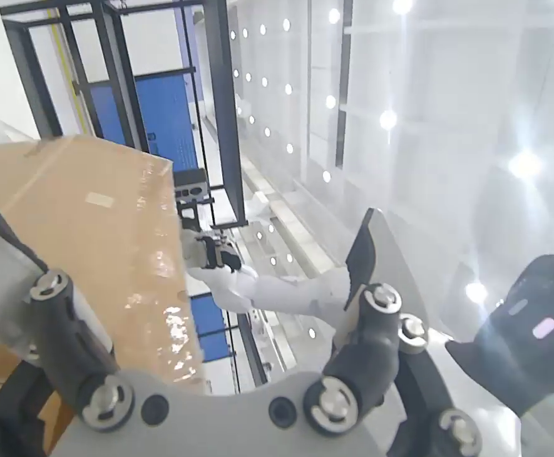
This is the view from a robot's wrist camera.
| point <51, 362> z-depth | 0.06 meters |
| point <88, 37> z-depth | 2.10 meters |
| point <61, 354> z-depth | 0.06 meters |
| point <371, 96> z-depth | 5.19 meters |
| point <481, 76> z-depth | 4.08 meters |
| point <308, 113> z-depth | 6.15 meters |
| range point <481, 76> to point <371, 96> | 1.56 meters |
